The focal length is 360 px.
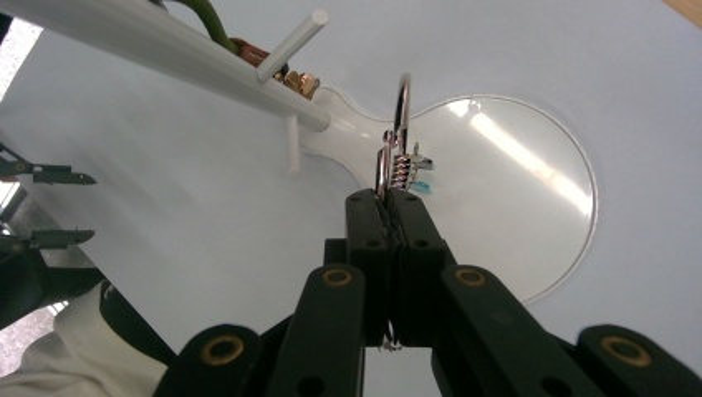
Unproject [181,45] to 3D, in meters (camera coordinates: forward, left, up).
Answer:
(0.125, 0.059, 0.053)

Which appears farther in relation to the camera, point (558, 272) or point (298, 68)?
point (298, 68)

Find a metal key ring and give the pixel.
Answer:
(399, 131)

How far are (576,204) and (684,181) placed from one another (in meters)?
0.072

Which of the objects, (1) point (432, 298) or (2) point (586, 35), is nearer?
(1) point (432, 298)

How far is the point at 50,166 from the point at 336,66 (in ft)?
0.801

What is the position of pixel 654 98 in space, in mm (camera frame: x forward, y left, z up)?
(255, -217, 71)

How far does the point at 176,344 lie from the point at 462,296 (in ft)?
1.262

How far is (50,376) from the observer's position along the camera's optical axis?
18.34 inches

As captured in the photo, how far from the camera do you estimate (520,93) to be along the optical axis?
275 mm

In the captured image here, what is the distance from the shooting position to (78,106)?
374 mm

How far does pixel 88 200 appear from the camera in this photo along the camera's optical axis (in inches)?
14.96

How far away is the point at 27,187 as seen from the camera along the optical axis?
0.401 meters

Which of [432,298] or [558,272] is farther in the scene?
[558,272]

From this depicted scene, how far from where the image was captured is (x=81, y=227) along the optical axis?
385mm

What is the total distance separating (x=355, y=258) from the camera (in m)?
0.081

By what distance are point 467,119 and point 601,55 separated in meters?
0.103

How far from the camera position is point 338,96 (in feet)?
0.988
